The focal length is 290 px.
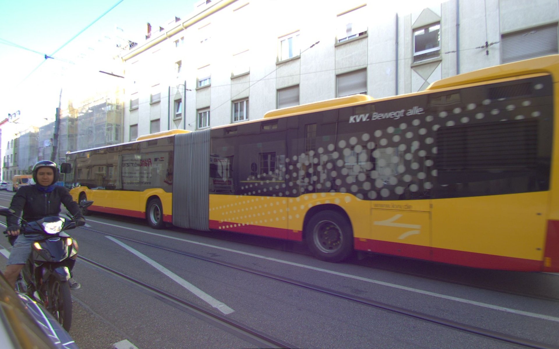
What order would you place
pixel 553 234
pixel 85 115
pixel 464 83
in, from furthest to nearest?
pixel 85 115, pixel 464 83, pixel 553 234

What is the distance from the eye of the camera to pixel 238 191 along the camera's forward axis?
671 centimetres

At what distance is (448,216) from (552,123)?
5.32 ft

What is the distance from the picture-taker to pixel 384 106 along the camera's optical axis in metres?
4.81

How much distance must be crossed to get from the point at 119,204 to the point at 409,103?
32.3ft

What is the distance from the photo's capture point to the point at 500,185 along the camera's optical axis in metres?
3.80

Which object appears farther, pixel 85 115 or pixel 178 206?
pixel 85 115

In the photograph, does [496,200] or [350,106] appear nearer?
[496,200]

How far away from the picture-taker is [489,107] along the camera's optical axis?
3979 millimetres

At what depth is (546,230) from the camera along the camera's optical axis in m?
3.50

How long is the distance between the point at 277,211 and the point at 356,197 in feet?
5.69

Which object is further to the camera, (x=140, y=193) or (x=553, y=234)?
(x=140, y=193)

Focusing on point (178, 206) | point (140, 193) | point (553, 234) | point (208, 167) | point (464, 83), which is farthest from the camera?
point (140, 193)

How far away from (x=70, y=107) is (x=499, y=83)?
4760 cm

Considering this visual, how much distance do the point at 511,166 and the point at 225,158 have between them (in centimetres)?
538

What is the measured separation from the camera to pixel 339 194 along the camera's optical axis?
204 inches

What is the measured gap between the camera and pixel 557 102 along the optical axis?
3.50 meters

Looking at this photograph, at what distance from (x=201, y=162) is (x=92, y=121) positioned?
3090 centimetres

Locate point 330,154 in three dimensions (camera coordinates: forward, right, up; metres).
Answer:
(5.30, 1.01, 0.33)

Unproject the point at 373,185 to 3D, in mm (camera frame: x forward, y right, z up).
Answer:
(4796, 1620, -186)

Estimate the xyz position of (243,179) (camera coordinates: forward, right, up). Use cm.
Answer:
(686, -74, -14)

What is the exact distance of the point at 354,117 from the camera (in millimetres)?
5021

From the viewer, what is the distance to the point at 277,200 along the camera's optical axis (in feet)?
19.7
